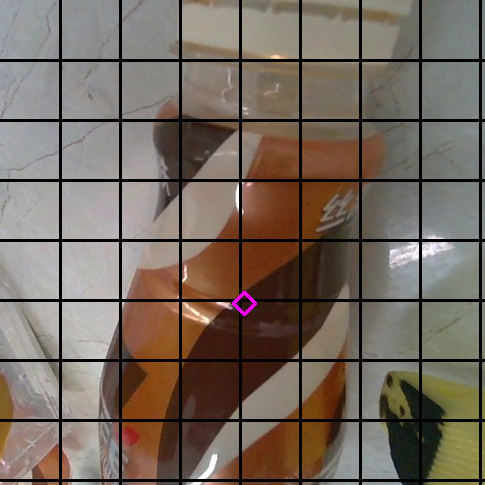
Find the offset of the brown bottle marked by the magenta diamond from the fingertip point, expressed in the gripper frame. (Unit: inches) 0.3 inches to the right, 1.3 inches up, 0.5 inches back
